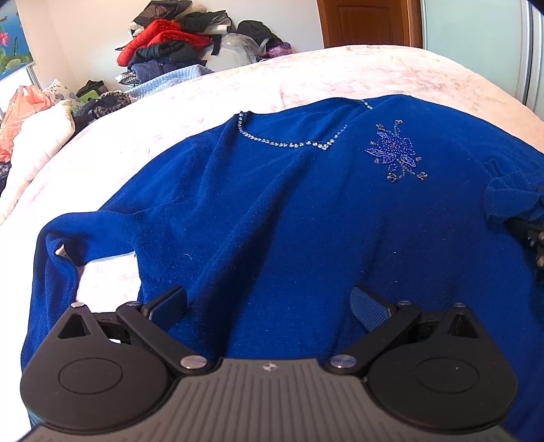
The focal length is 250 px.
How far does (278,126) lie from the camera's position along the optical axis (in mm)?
321

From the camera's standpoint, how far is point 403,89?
356 mm

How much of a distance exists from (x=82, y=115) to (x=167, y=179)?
0.800 meters

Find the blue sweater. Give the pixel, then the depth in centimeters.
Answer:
[288, 210], 21.1 centimeters

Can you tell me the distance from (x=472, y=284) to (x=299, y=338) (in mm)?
124

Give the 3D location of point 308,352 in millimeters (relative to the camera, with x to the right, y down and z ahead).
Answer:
(23, 74, 134)

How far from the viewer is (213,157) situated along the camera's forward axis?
0.268 metres

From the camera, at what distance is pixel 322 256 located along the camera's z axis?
0.176 meters

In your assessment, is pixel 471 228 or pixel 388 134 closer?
pixel 471 228

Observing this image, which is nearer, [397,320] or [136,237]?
[397,320]

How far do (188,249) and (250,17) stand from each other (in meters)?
2.400

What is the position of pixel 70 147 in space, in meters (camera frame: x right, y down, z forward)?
(-0.570, -0.225, 0.541)

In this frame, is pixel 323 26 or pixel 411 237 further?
pixel 323 26

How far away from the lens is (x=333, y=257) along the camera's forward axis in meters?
0.173

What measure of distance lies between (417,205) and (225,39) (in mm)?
1994

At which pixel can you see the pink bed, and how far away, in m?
(322, 73), 0.462 m

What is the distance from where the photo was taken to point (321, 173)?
0.770ft

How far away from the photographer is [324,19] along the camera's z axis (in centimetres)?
169.3

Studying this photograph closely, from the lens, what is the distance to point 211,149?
297 mm
